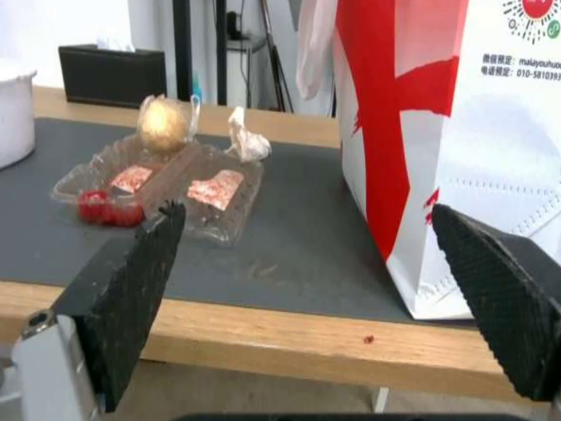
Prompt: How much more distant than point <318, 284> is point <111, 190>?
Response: roughly 0.080 m

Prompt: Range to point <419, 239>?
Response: roughly 0.254 m

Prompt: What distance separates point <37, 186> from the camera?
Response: roughly 0.413 m

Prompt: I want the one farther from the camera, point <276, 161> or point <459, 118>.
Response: point <276, 161>

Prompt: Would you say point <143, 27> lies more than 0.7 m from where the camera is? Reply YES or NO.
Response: YES

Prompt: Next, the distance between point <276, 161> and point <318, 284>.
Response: roughly 0.256 m

